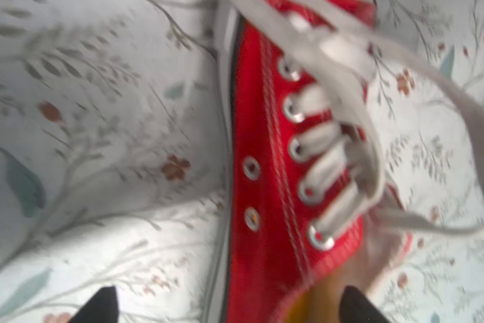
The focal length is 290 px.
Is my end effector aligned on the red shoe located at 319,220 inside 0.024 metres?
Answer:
No.
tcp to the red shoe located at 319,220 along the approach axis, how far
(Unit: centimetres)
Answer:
2.6 centimetres.
